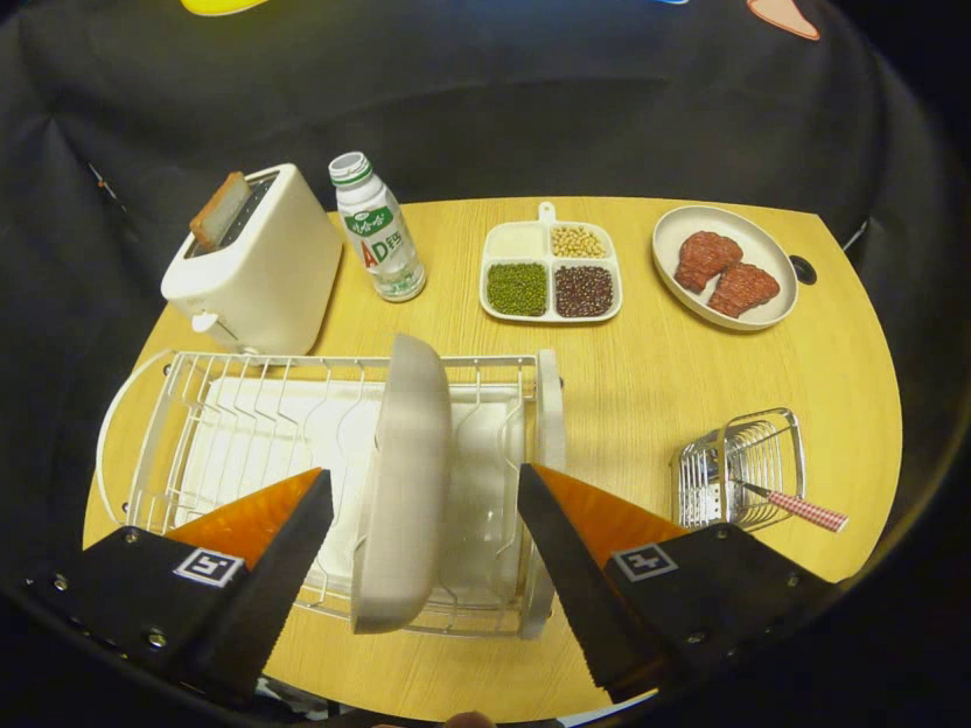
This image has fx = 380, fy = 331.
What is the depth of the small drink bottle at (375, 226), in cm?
36.1
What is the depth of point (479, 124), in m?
0.465
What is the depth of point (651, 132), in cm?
42.4
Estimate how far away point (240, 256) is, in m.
0.300
